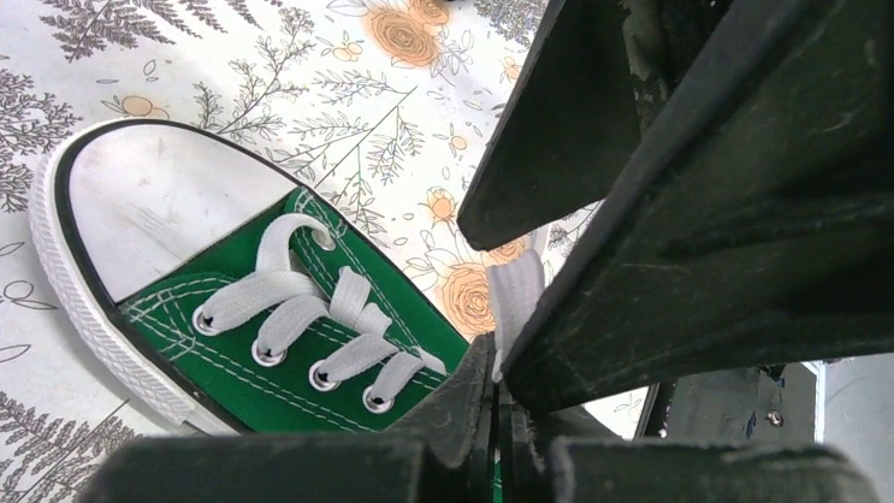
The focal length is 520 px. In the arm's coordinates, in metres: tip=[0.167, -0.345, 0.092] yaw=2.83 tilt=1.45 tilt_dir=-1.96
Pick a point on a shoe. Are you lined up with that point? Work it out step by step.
Shoe: at (242, 307)
Going straight down, the gripper lands at: (505, 347)
Gap right in the picture ≈ -0.068 m
Gap up in the picture ≈ 0.009 m
Picture right, in the arm's axes = (cos(yaw), sin(yaw)) = (cos(2.83), sin(2.83)) = (-0.952, 0.307)
Picture up, in the arm's axes = (-sin(yaw), cos(yaw)) = (-0.307, -0.952)
Move = gap right × picture right + gap up × picture up = -0.068 × (-0.952, 0.307) + 0.009 × (-0.307, -0.952) = (0.062, -0.029) m
New position = tip + move = (0.167, -0.345) + (0.062, -0.029) = (0.229, -0.374) m
Distance to move = √(0.062² + (-0.029)²) = 0.068 m
Lined up (within 0.02 m)? 0.068 ≥ 0.02, so no
